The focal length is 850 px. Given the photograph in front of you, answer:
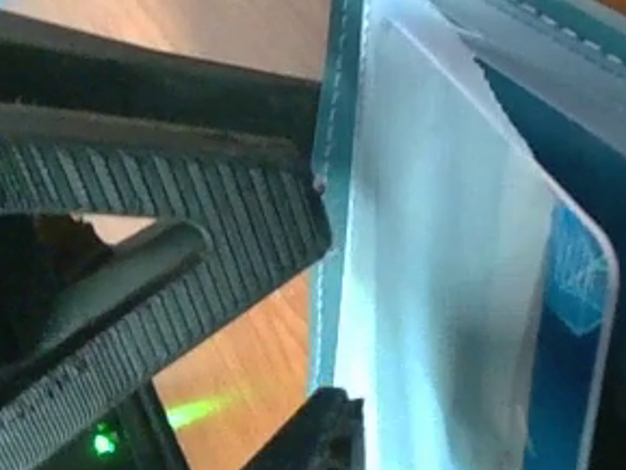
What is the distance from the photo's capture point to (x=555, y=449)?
0.259ft

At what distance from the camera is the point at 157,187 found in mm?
108

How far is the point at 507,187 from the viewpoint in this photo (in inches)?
3.17

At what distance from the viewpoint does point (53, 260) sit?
14.1 cm

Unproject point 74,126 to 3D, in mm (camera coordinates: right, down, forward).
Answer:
(-29, -13, 109)

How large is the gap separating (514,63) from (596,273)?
2.6cm

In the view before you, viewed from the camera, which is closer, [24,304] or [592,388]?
[592,388]

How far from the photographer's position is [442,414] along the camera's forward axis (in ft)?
0.34

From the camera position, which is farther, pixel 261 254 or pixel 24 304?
pixel 24 304

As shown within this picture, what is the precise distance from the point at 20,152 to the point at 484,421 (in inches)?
2.42

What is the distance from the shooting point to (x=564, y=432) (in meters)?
0.08

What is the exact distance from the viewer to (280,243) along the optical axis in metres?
0.11

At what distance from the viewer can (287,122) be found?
0.14 meters

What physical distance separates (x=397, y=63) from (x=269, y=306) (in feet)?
0.37

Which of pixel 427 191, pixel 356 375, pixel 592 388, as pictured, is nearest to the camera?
pixel 592 388

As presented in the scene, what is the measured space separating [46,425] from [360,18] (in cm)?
6.6

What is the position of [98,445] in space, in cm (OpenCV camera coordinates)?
(-8.7, 8.6, 38.5)

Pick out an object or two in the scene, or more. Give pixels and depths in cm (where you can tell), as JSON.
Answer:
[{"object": "clear pocket", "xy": [434, 269]}, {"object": "blue card", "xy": [568, 354], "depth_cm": 7.4}]
